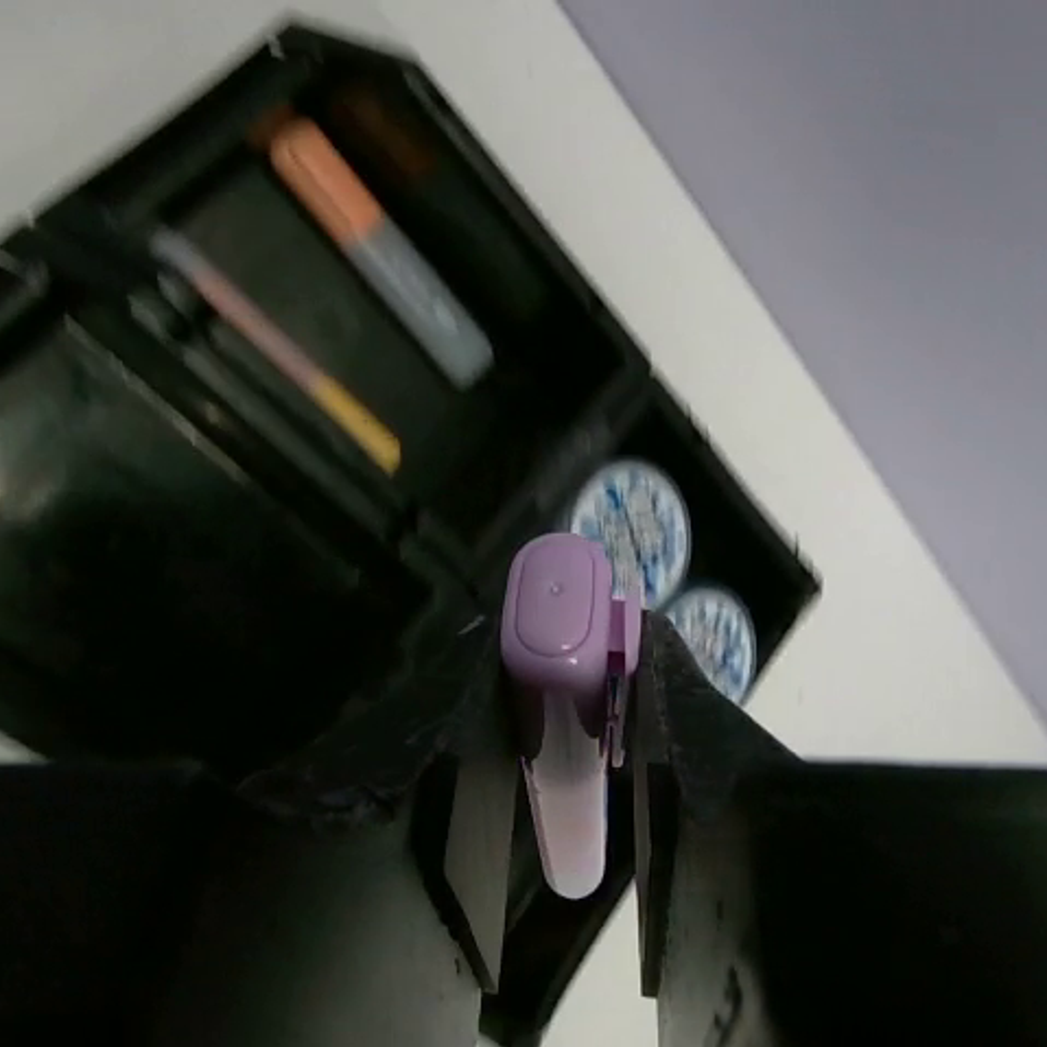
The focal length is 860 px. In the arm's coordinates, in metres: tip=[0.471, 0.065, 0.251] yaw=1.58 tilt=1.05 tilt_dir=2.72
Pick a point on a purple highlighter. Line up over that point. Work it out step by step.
Purple highlighter: pixel (562, 637)
Going straight down, the gripper lands at: (251, 584)
Gap right in the image ≈ -0.019 m, after correcting for the viewing angle (in raw pixels, the point is right of the landing spot)
Gap up in the image ≈ 0.001 m
Image right, in the arm's axes = (cos(yaw), sin(yaw)) = (cos(1.58), sin(1.58)) = (-0.009, 1.000)
Image up, in the arm's axes = (-sin(yaw), cos(yaw)) = (-1.000, -0.009)
Move = gap right × image right + gap up × image up = -0.019 × (-0.009, 1.000) + 0.001 × (-1.000, -0.009) = (-0.001, -0.019) m
Goal = tip + move = (0.471, 0.065) + (-0.001, -0.019) = (0.470, 0.046) m
Distance to move = √((-0.001)² + (-0.019)²) = 0.019 m
Lined up to begin with (within 0.02 m)? 0.019 < 0.02, so yes
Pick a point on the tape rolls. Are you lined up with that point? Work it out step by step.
Tape rolls: pixel (634, 525)
Going straight down, the gripper lands at: (251, 584)
Gap right in the image ≈ 0.134 m
Gap up in the image ≈ 0.025 m
Image right, in the arm's axes = (cos(yaw), sin(yaw)) = (cos(1.58), sin(1.58)) = (-0.009, 1.000)
Image up, in the arm's axes = (-sin(yaw), cos(yaw)) = (-1.000, -0.009)
Move = gap right × image right + gap up × image up = 0.134 × (-0.009, 1.000) + 0.025 × (-1.000, -0.009) = (-0.026, 0.134) m
Goal = tip + move = (0.471, 0.065) + (-0.026, 0.134) = (0.445, 0.199) m
Distance to move = √((-0.026)² + 0.134²) = 0.136 m
Lined up (within 0.02 m)? 0.136 ≥ 0.02, so no
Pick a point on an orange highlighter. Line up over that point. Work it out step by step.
Orange highlighter: pixel (372, 241)
Going straight down, the gripper lands at: (251, 584)
Gap right in the image ≈ 0.039 m
Gap up in the image ≈ 0.139 m
Image right, in the arm's axes = (cos(yaw), sin(yaw)) = (cos(1.58), sin(1.58)) = (-0.009, 1.000)
Image up, in the arm's axes = (-sin(yaw), cos(yaw)) = (-1.000, -0.009)
Move = gap right × image right + gap up × image up = 0.039 × (-0.009, 1.000) + 0.139 × (-1.000, -0.009) = (-0.139, 0.038) m
Goal = tip + move = (0.471, 0.065) + (-0.139, 0.038) = (0.332, 0.103) m
Distance to move = √((-0.139)² + 0.038²) = 0.144 m
Lined up to begin with (within 0.02 m)? 0.144 ≥ 0.02, so no
